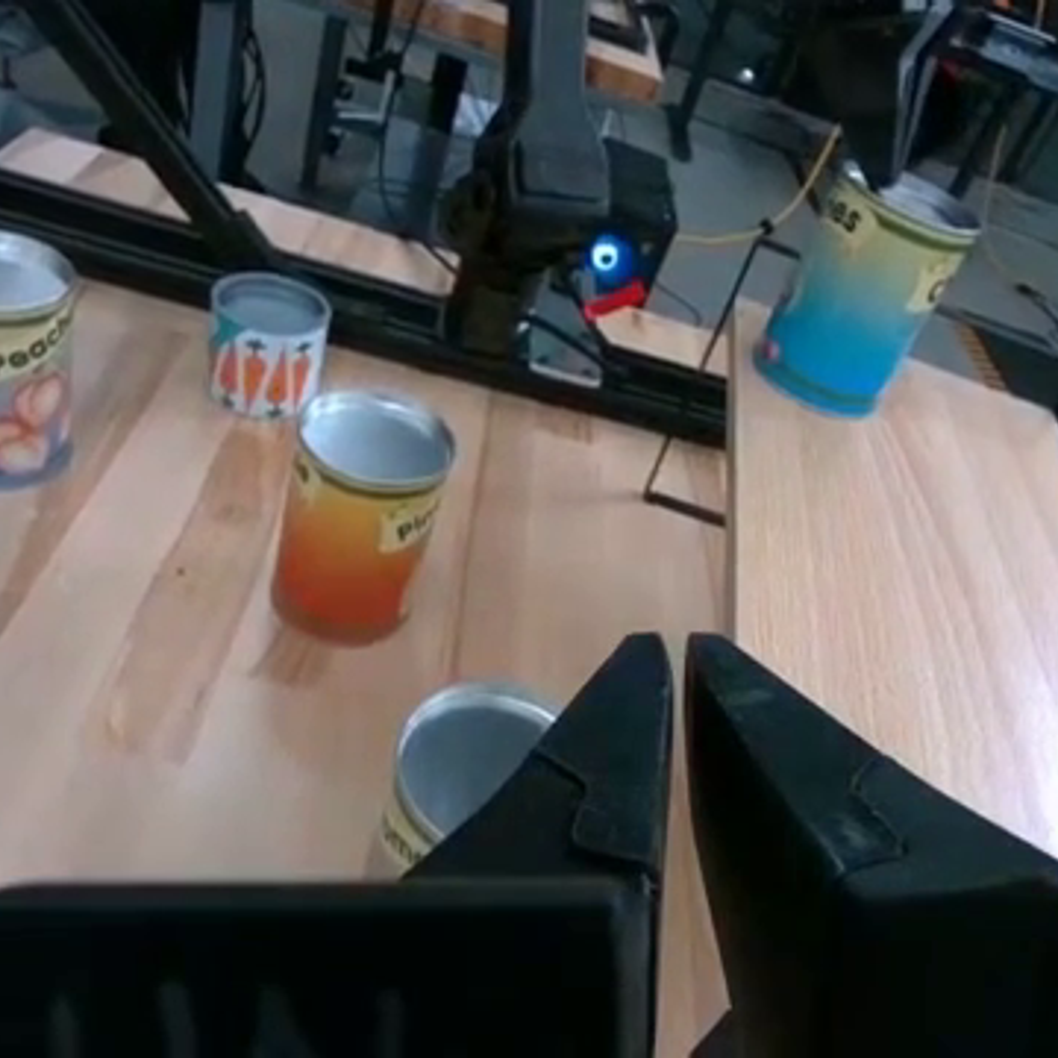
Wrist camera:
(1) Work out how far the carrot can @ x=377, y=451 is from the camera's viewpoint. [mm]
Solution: Estimated at 399 millimeters.
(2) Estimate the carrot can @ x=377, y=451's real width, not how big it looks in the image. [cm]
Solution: Roughly 6 centimeters.
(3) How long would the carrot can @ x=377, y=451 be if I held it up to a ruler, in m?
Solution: Maybe 0.11 meters.
